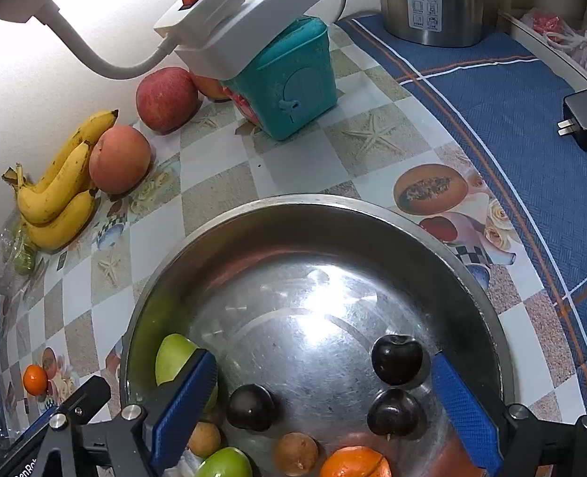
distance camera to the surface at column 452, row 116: 20 cm.
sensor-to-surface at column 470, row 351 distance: 12 cm.
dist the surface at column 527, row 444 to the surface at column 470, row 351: 8 cm.
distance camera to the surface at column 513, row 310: 13 cm.
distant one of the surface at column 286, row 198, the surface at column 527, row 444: The surface at column 286, row 198.
